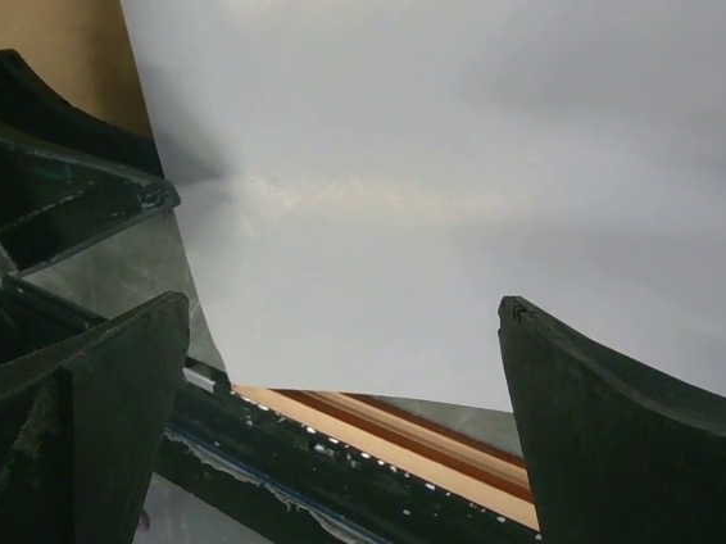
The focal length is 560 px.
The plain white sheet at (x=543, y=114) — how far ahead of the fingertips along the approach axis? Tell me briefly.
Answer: The axial distance from the jaws to the plain white sheet at (x=543, y=114) is 9.7 centimetres.
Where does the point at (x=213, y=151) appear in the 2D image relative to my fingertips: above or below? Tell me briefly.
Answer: The point at (x=213, y=151) appears above the fingertips in the 2D image.
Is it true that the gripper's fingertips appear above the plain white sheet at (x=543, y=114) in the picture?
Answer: No.
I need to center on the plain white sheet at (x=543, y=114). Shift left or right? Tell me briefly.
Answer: Relative to my fingers, the plain white sheet at (x=543, y=114) is on my right.
